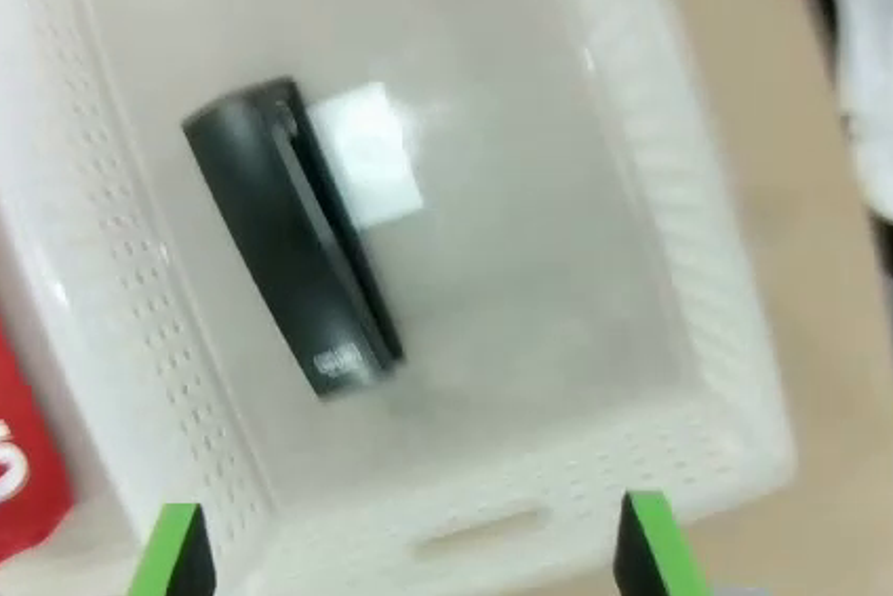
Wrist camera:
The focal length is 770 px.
Input: Do you know how wide the small white label at column 371, row 150 is?
Output: 3.3 cm.
Input: Actual length of the small white label at column 371, row 150, please.
Output: 5.3 cm.
Input: the depth at the small white label at column 371, row 150?
Output: 28.9 cm.
